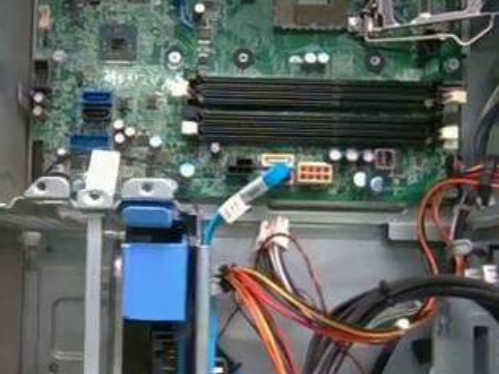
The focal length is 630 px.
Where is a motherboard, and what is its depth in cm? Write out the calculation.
Location: (206, 51)
Endpoints: (35, 25), (436, 33)
Size in pixels = sqrt((436 - 35)^2 + (33 - 25)^2) = 401 px
Real size ≈ 22.6 cm
Distance = focal length * real size / size in pixels = 630 * 22.6 / 401 = 35.5 cm
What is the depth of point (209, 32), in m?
0.356
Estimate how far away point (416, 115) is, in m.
0.350
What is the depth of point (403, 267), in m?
0.363
